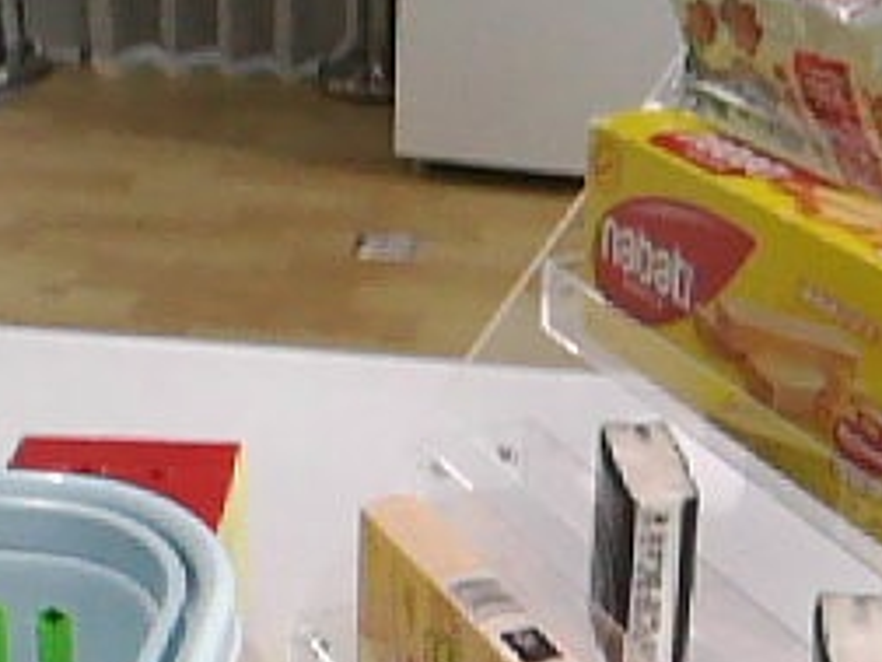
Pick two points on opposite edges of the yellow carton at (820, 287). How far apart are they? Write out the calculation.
True size ≈ 8.9 cm
Edge pixels: (750, 439), (863, 198)
Apparent size = √((863 − 750)² + (439 − 198)²) = 266 px
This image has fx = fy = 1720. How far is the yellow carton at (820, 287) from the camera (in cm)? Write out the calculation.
Distance = focal length × true size / apparent size = 1720 × 8.9 / 266 = 57.5 cm
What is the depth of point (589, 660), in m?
0.580
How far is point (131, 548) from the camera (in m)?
0.453
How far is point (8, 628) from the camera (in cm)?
47.1
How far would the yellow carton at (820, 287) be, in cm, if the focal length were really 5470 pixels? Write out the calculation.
Distance = focal length × true size / apparent size = 5470 × 8.9 / 266 = 183.0 cm
